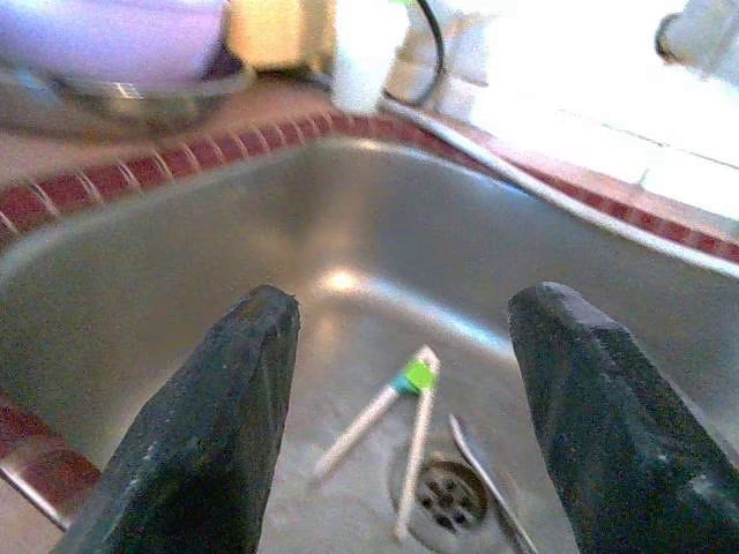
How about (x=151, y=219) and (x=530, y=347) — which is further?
(x=151, y=219)

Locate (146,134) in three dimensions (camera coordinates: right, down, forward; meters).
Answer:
(-0.113, -0.070, 0.236)

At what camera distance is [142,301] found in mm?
243

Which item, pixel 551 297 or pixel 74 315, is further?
pixel 74 315

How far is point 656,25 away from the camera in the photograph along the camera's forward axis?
34.6 centimetres

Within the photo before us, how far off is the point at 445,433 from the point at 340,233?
0.587 feet

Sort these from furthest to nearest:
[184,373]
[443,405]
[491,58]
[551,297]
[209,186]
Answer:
[491,58], [443,405], [209,186], [551,297], [184,373]

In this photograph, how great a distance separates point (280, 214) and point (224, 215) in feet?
0.189

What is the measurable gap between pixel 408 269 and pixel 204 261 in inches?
7.42

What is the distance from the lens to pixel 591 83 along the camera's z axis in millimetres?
380

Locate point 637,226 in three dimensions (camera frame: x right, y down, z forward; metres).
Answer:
(0.192, -0.032, 0.328)

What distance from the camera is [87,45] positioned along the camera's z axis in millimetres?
210

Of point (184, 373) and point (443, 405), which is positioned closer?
point (184, 373)

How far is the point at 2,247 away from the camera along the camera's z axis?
6.55 inches

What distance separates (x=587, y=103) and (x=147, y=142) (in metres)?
0.342

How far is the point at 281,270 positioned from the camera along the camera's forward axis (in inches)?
14.39

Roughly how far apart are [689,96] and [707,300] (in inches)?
6.35

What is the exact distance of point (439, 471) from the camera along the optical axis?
1.029 ft

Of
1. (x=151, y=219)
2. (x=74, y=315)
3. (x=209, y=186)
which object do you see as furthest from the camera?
(x=209, y=186)

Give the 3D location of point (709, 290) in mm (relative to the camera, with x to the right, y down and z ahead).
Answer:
(230, 13, 310)

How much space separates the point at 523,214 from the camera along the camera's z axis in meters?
0.351

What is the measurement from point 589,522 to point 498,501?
10.53 inches

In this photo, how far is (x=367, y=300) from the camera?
1.371ft
